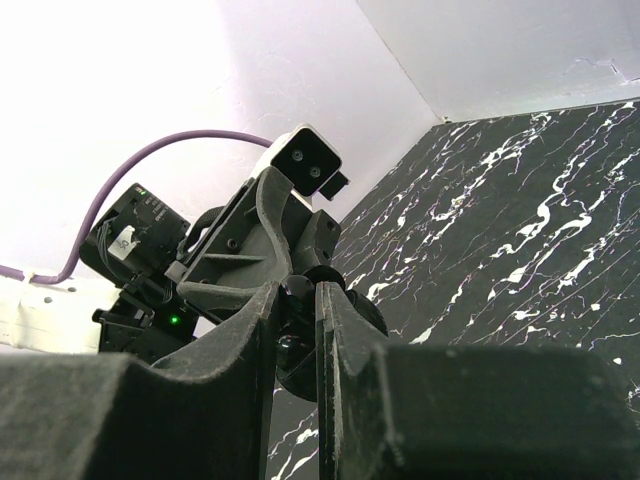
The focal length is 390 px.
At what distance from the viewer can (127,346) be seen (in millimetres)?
294

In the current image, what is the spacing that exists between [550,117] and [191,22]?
1.864 ft

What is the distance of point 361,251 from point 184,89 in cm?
40.1

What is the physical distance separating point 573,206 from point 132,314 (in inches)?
16.31

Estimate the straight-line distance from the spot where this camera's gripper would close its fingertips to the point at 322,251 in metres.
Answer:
0.108

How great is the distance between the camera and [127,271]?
0.942ft

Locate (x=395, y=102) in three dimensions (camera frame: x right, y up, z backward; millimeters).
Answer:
(149, 281, -781)

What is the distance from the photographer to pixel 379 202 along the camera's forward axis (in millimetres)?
703

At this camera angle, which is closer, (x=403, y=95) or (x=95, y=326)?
(x=95, y=326)

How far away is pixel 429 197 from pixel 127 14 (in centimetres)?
54.9

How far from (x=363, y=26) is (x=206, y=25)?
286 millimetres

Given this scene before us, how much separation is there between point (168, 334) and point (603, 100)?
550 millimetres

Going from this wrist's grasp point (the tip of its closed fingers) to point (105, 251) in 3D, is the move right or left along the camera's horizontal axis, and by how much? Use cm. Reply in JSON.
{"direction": "left", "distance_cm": 14.4}

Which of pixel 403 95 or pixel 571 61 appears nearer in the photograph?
pixel 571 61

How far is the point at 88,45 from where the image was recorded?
600mm

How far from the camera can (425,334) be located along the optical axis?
0.398 meters

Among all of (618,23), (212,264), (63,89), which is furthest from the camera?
(63,89)

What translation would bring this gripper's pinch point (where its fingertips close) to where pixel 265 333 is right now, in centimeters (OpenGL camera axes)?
(-0.5, -0.5, 5.4)

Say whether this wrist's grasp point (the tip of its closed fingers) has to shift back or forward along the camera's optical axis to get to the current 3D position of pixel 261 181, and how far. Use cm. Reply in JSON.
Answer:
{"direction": "forward", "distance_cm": 10.0}

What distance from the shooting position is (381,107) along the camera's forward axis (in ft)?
2.539

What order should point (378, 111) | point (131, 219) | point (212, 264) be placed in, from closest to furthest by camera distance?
point (212, 264)
point (131, 219)
point (378, 111)

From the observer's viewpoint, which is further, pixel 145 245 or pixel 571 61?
pixel 571 61

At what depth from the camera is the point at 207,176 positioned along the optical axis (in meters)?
0.696

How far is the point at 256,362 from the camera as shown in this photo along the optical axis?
0.241ft

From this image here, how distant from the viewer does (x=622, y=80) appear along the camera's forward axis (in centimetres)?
45.9

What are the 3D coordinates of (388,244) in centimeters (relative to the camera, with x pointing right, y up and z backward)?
(9.9, -0.1, -57.6)

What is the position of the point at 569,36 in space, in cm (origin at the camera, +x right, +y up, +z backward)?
(30.2, 25.2, -47.2)
